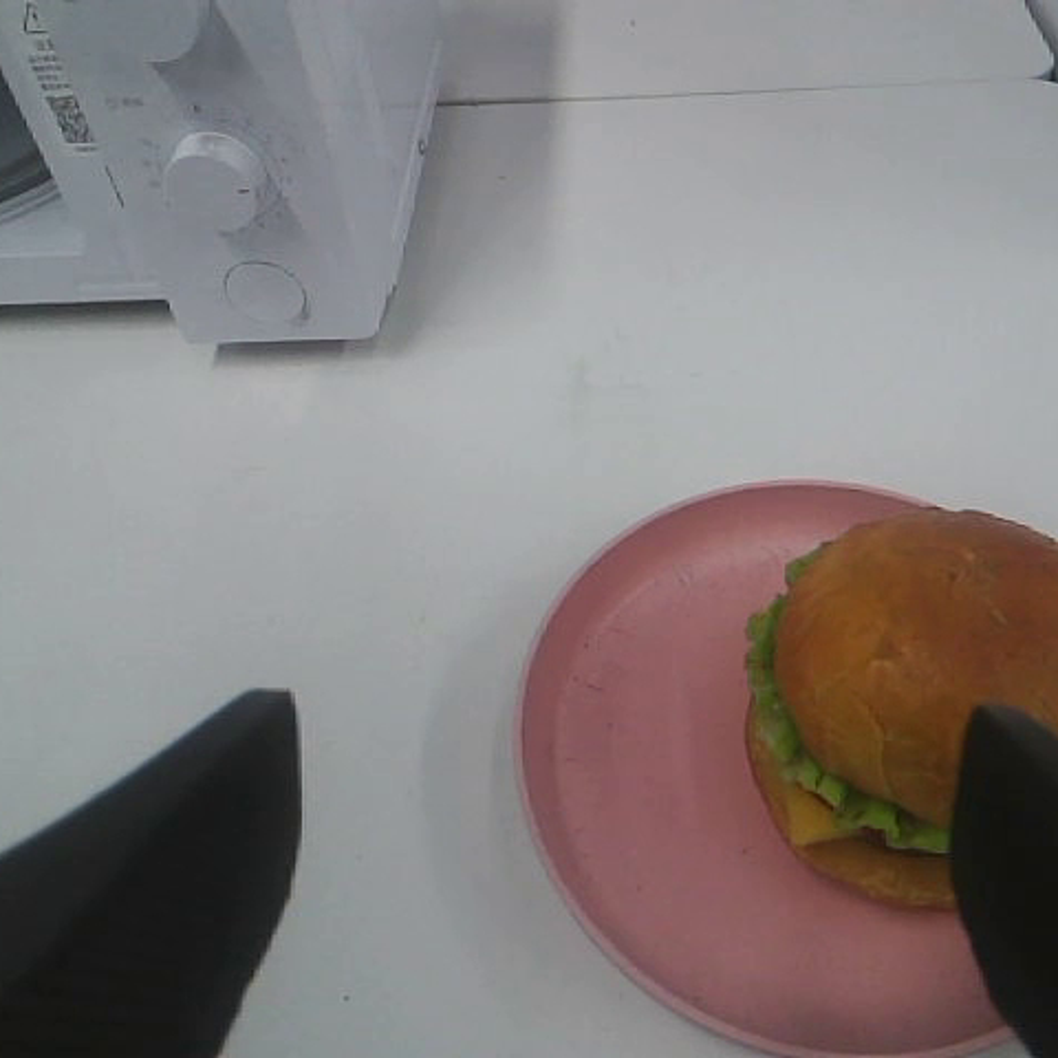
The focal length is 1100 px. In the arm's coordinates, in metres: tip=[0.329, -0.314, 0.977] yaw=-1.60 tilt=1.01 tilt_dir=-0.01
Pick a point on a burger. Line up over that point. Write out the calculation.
Burger: pixel (935, 649)
Going straight down, the gripper lands: below the picture
Error right in the picture: about 0.077 m
Error up in the picture: about 0.093 m
Picture right, in the arm's axes = (cos(yaw), sin(yaw)) = (cos(-1.60), sin(-1.60)) = (-0.029, -1.000)
Picture up, in the arm's axes = (-sin(yaw), cos(yaw)) = (1.000, -0.029)
Move = error right * picture right + error up * picture up = 0.077 * (-0.029, -1.000) + 0.093 * (1.000, -0.029) = (0.091, -0.080) m
Goal = tip + move = (0.329, -0.314) + (0.091, -0.080) = (0.420, -0.394) m
Length of the move = sqrt(0.091^2 + (-0.080)^2) = 0.121 m
Lined up before moving (within 0.02 m)? 0.121 >= 0.02, so no
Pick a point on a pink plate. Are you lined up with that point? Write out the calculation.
Pink plate: pixel (638, 730)
Going straight down, the gripper lands: below the picture
Error right in the picture: about -0.003 m
Error up in the picture: about 0.115 m
Picture right, in the arm's axes = (cos(yaw), sin(yaw)) = (cos(-1.60), sin(-1.60)) = (-0.029, -1.000)
Picture up, in the arm's axes = (-sin(yaw), cos(yaw)) = (1.000, -0.029)
Move = error right * picture right + error up * picture up = -0.003 * (-0.029, -1.000) + 0.115 * (1.000, -0.029) = (0.115, 0.000) m
Goal = tip + move = (0.329, -0.314) + (0.115, 0.000) = (0.444, -0.314) m
Length of the move = sqrt(0.115^2 + 0.000^2) = 0.115 m
Lined up (within 0.02 m)? 0.115 >= 0.02, so no
